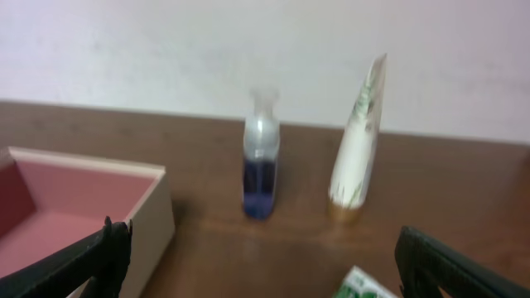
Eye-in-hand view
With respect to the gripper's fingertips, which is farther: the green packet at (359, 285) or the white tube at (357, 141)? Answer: The white tube
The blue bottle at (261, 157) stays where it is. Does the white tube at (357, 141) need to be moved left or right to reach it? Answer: Left
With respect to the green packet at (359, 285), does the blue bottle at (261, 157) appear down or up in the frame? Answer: Up
